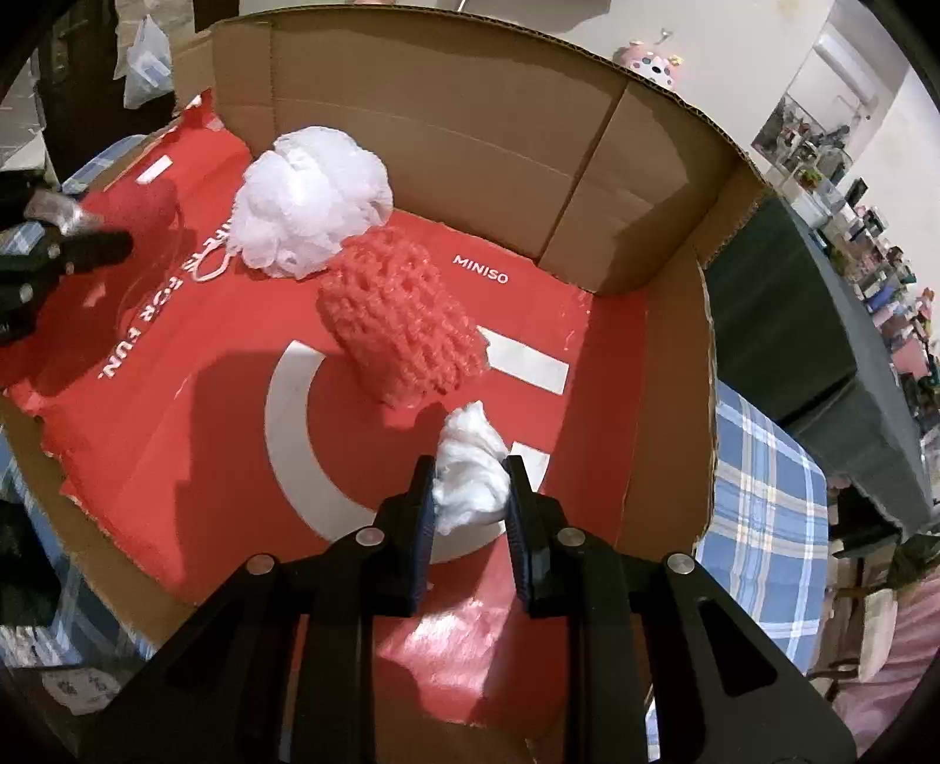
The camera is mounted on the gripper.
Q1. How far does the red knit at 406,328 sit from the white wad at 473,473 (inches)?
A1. 2.4 inches

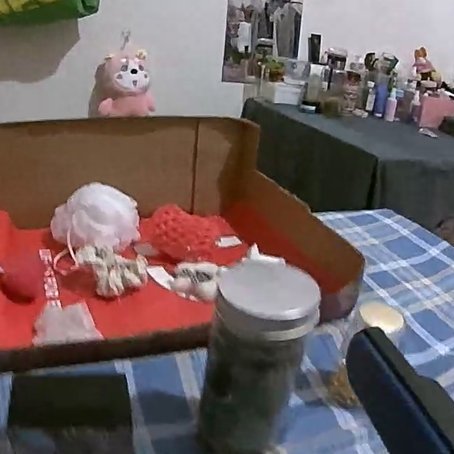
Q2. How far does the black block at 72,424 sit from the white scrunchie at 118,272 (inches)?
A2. 8.3 inches

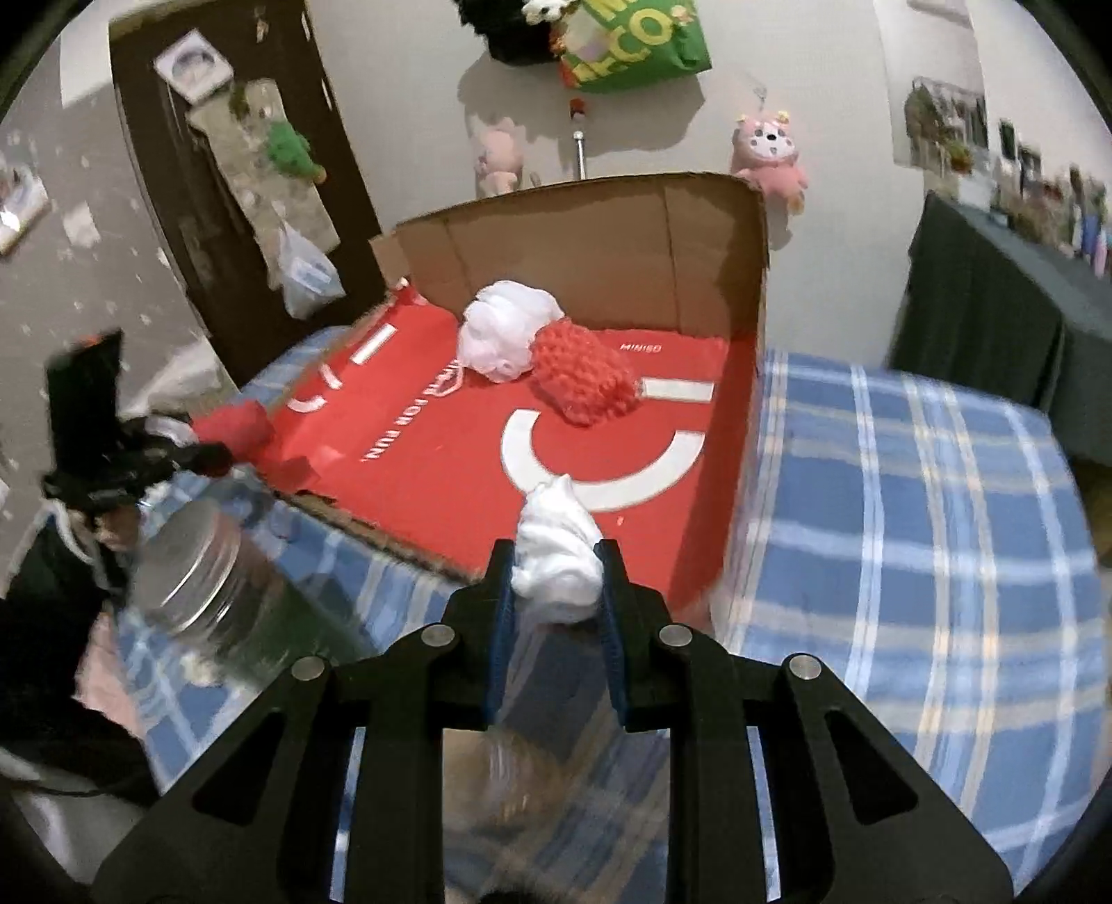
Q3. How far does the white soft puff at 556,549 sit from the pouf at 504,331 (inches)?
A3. 9.7 inches

